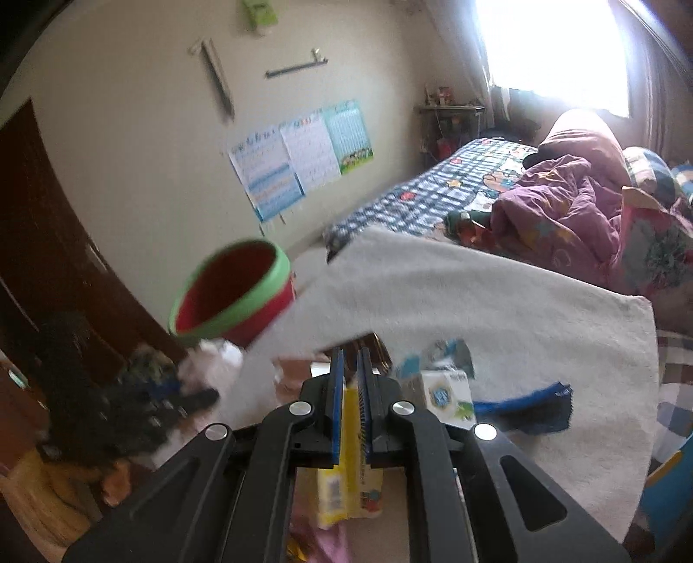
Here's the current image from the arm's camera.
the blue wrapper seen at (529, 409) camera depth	0.16 meters
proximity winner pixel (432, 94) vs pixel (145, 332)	pixel (145, 332)
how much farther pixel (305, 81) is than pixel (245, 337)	1.06 meters
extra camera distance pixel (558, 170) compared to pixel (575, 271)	0.19 meters
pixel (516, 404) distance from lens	0.17 meters
